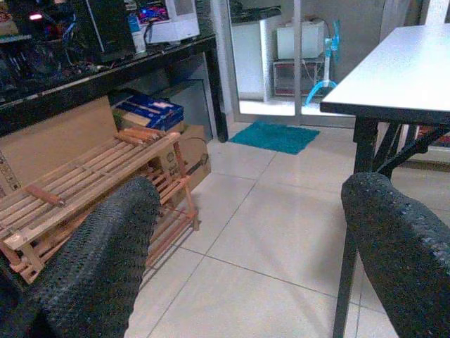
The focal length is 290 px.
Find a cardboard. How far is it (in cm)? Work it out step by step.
Location: (21, 154)
Edges: (42, 121), (64, 162)
Apparent size = √((64 - 42)² + (162 - 121)²) = 47 px
Real size ≈ 14.1 cm
Distance from the camera = focal length × real size / apparent size = 290 × 14.1 / 47 = 87.0 cm
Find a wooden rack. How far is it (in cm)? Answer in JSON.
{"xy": [41, 215], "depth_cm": 69.5}
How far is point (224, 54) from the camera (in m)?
1.766
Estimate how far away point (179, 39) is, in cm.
130.6
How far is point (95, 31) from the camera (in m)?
0.955
